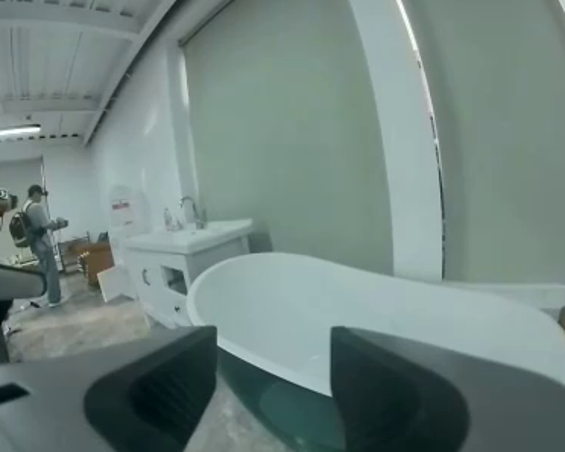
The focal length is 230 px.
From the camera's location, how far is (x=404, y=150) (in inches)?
33.74

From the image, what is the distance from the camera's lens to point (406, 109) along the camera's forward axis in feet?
2.664

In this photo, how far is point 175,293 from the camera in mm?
1228

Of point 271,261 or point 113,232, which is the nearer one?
point 271,261

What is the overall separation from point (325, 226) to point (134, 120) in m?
2.557

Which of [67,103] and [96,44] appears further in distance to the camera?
[67,103]

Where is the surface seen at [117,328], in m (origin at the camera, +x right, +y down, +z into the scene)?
(-1.510, 0.975, 1.738)

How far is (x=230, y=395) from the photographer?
103.6 centimetres

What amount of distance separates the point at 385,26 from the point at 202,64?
1.529m

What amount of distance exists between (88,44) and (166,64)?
1.173m

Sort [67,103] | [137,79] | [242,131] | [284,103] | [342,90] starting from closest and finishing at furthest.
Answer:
[342,90], [284,103], [242,131], [137,79], [67,103]

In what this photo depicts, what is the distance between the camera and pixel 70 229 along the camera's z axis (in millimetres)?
3704

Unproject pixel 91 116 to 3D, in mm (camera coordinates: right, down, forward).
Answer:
(-3470, -1999, 3129)

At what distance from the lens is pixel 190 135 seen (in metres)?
1.898

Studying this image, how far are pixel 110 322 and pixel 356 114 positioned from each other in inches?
106.79

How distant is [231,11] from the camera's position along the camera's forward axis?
4.376 feet

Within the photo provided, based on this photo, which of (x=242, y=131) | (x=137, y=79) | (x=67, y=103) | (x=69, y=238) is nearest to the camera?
(x=242, y=131)

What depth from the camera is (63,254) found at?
3.662 m

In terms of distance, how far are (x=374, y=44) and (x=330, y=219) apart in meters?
0.896

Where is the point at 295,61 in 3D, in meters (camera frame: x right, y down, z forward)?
(0.088, -0.975, 1.174)

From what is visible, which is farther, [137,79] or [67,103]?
[67,103]

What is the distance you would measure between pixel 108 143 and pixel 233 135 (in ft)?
9.673

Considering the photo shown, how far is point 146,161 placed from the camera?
2206 millimetres
